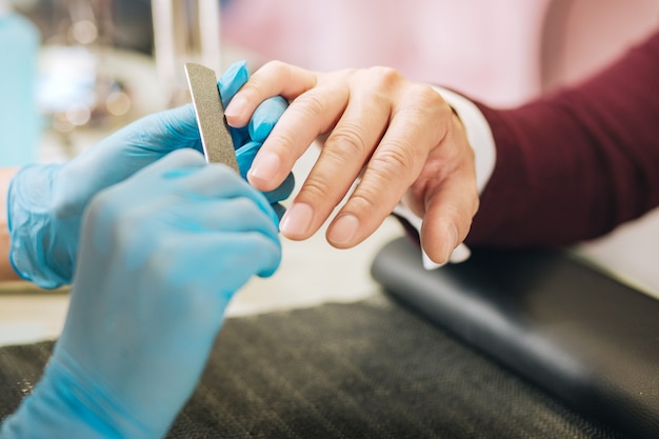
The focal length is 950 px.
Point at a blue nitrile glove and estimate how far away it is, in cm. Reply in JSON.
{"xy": [98, 171], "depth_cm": 54.4}
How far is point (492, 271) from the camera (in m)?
0.66
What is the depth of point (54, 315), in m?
0.72
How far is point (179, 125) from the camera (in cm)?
55.2
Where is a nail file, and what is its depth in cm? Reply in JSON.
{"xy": [211, 116], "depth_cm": 51.0}
